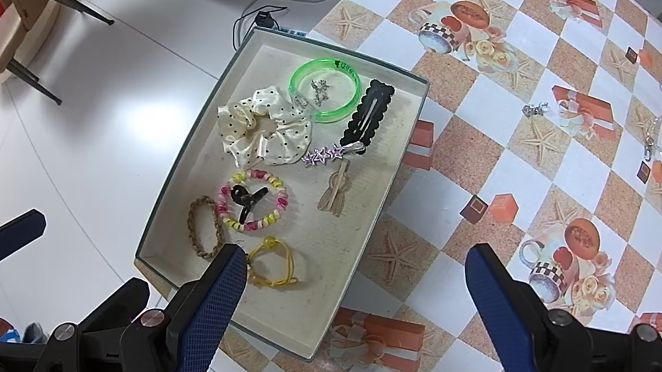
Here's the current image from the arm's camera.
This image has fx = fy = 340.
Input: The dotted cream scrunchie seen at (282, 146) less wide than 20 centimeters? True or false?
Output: true
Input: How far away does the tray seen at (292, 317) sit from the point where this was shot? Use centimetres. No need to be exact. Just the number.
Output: 30
